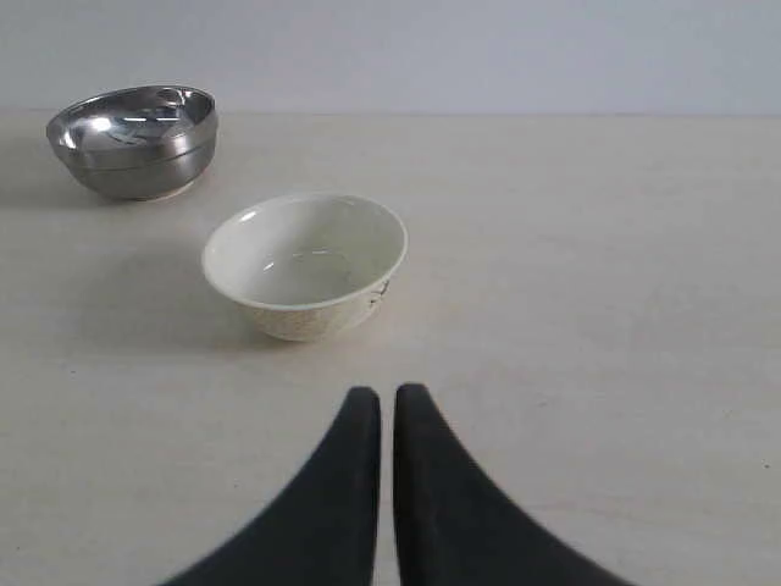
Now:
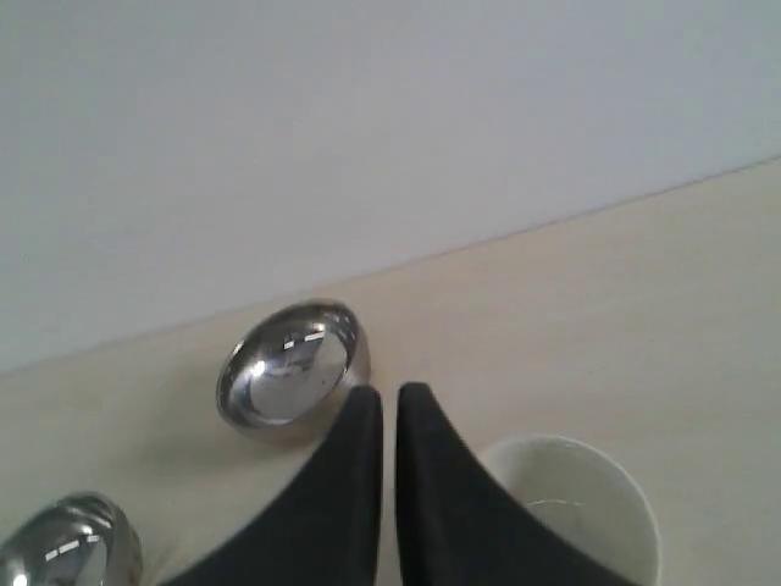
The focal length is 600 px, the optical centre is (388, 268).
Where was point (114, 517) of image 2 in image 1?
out of view
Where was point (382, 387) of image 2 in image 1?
[219, 171]
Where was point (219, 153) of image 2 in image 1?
out of view
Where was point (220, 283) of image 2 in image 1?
[87, 58]
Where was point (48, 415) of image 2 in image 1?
out of view
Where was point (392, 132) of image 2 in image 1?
out of view
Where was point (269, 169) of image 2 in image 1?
out of view
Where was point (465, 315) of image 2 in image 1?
[318, 144]
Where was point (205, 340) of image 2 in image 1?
[50, 109]
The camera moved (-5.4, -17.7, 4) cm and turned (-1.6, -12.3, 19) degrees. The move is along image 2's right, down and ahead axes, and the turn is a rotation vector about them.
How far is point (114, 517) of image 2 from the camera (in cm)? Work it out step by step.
In image 1: out of view, so can't triangulate
Depth: about 47.4 cm
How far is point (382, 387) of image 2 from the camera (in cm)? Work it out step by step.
In image 1: (219, 171)
Lens distortion: small
With the camera's turn undone = (219, 171) rotated by (1.6, 12.3, -19) degrees = (326, 196)
Shift in y = 196 - 387 = -191 px
Pixels from centre = 196 - 268 = -72 px
Depth = (focal length * move down - pixels from centre * move ahead) / shift = (600 * (-17.7) - (-72) * 4) / (-191) = (-10620 - (-288)) / (-191) = -10332 / (-191) = 54.1 cm
